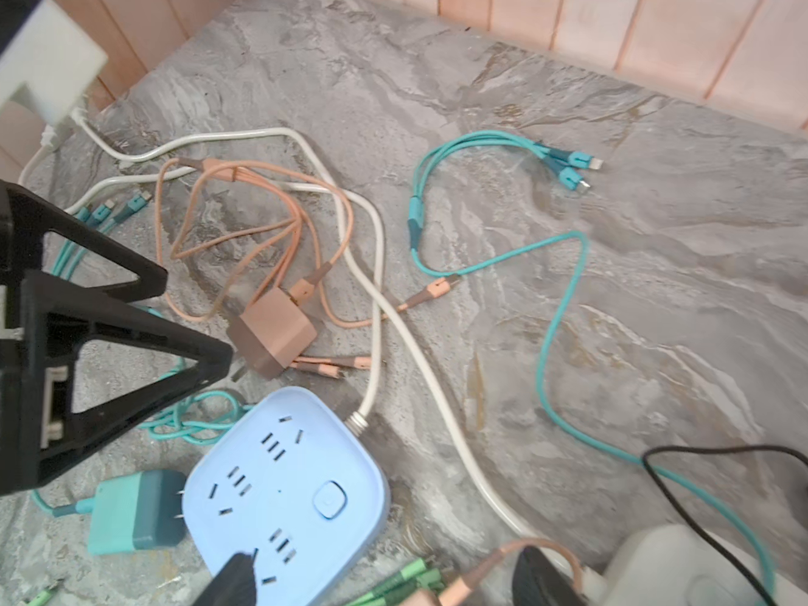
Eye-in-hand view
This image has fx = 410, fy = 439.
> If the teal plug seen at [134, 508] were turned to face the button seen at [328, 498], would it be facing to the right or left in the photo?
right
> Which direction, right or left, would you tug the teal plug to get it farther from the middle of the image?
left
